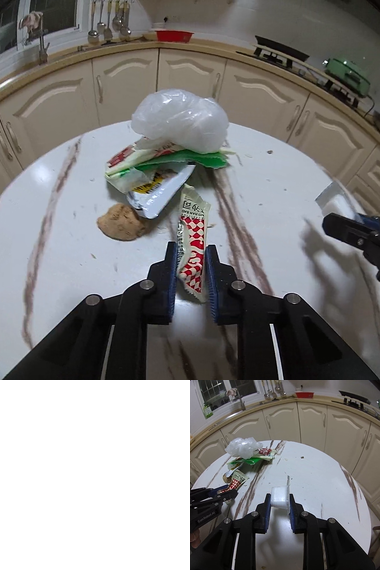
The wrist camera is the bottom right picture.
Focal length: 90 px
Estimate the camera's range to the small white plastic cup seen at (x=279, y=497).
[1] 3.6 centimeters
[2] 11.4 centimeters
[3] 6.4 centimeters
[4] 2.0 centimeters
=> 2
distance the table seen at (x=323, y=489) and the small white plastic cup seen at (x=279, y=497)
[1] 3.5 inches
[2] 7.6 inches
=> 1
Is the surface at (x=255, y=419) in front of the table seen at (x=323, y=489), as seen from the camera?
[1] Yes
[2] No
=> 2
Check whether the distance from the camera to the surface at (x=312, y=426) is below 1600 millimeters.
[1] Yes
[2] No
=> 1
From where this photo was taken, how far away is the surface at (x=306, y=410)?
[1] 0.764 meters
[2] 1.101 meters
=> 1
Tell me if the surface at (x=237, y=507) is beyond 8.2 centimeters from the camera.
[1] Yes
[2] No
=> 1
